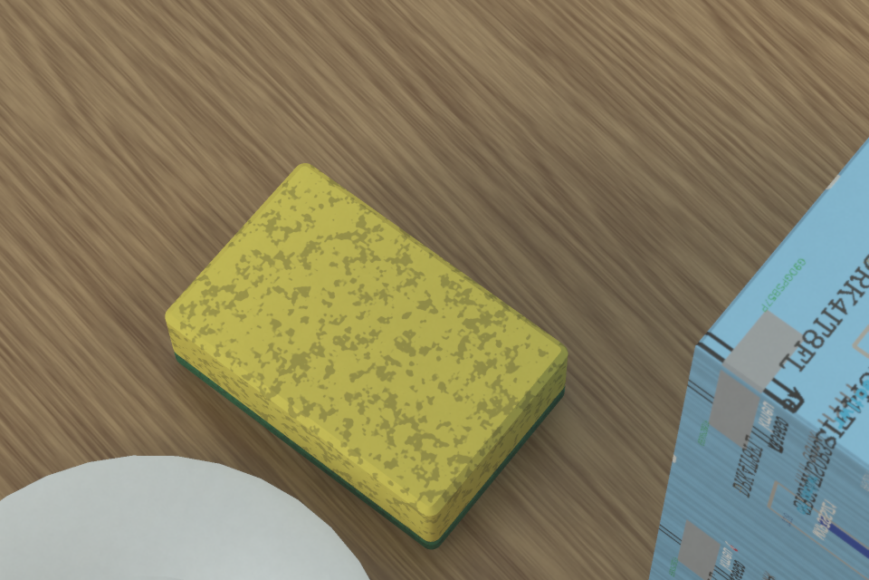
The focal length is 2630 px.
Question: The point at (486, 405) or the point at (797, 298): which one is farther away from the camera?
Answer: The farther one is the point at (486, 405).

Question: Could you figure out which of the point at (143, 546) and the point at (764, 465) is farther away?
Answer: My answer is the point at (143, 546).

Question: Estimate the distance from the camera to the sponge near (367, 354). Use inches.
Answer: Maybe 29.1 inches.

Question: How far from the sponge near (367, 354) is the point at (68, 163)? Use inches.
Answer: Somewhere around 4.9 inches.

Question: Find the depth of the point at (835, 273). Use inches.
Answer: About 21.9 inches.

